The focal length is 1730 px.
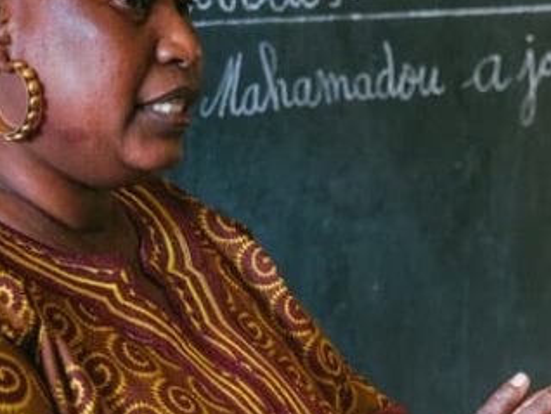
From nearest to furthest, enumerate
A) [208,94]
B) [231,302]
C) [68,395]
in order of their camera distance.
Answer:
[68,395] < [231,302] < [208,94]

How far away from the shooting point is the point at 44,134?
5.38ft

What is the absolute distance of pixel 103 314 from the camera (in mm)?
1651

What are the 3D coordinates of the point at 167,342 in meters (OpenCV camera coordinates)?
(-0.10, 0.13, 1.68)

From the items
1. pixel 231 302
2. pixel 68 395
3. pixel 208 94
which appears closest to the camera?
pixel 68 395

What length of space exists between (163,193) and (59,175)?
30 cm

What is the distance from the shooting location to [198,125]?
299cm

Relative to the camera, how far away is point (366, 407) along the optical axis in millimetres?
2021

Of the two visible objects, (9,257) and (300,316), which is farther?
(300,316)

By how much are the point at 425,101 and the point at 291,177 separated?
0.34m

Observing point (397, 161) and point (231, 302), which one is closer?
point (231, 302)

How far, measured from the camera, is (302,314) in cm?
196

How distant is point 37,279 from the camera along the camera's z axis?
5.32 feet

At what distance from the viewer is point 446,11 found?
3.27 meters

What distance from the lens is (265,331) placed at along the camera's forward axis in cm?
186

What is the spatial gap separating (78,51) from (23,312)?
0.83ft

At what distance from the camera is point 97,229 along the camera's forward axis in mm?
1751

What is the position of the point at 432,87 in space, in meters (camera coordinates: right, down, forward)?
(0.30, -0.23, 3.26)

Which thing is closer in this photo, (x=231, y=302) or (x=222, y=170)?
(x=231, y=302)

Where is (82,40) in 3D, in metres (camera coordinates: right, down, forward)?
(-0.18, -0.15, 1.60)

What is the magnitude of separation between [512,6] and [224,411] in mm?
1899

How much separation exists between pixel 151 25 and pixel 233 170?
1392 mm

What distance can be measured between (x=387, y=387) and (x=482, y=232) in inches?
14.4
